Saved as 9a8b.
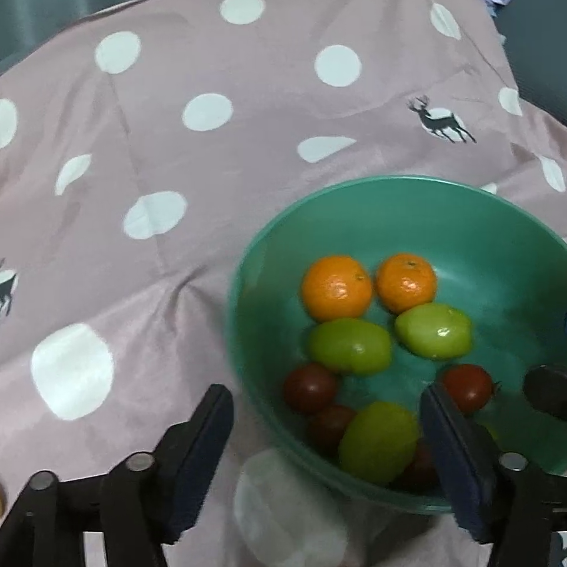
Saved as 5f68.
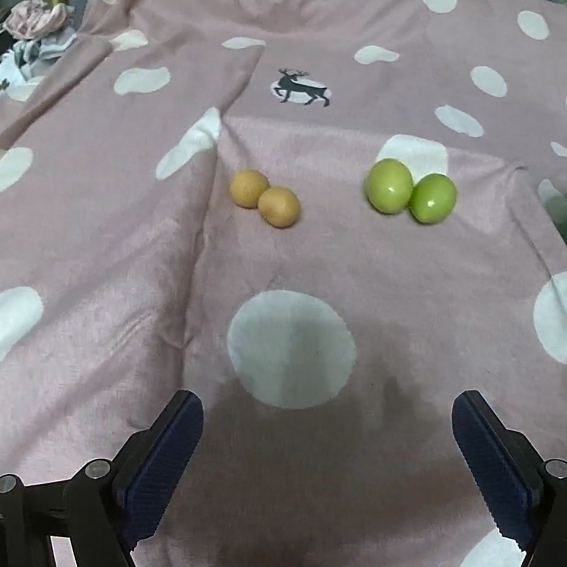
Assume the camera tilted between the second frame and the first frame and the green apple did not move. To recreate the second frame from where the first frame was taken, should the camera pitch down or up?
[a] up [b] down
[b]

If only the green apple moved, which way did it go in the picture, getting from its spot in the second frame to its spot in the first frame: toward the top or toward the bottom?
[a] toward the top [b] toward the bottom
[b]

